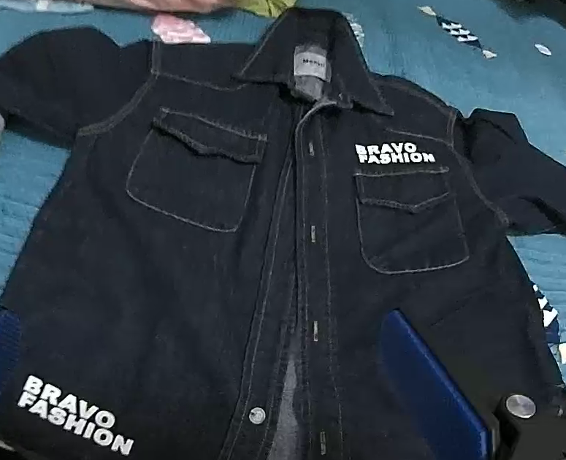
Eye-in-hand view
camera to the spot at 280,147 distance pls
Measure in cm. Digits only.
47.6

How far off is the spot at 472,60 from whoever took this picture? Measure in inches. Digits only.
27.4

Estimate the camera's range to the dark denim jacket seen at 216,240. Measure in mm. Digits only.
400

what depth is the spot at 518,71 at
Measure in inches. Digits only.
28.3

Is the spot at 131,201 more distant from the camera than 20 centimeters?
Yes

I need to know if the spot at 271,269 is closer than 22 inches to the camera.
Yes

